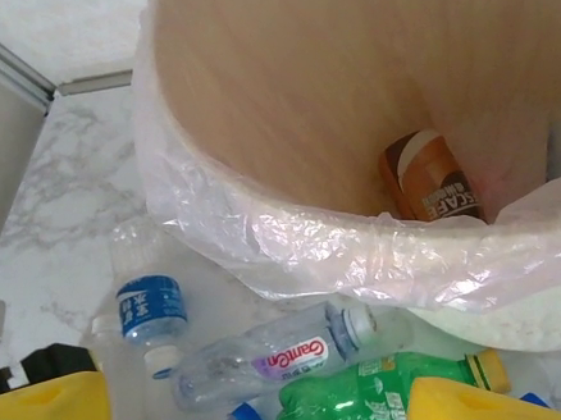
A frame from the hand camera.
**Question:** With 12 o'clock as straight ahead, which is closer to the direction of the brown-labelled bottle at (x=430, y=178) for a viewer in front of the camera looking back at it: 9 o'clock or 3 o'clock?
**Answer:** 9 o'clock

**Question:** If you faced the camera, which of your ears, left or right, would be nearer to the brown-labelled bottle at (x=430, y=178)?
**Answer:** left

